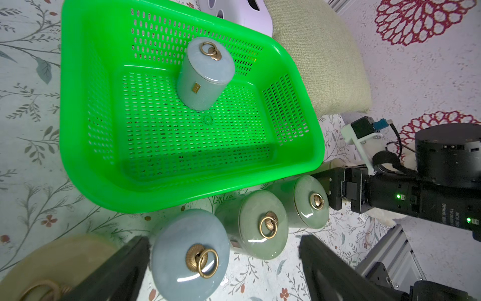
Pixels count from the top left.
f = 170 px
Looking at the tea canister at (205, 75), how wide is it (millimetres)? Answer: My estimate is 78 mm.
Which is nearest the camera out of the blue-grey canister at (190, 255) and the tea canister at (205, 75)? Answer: Pretty sure it's the blue-grey canister.
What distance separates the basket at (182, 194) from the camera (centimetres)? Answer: It's roughly 16.8 cm from the lens.
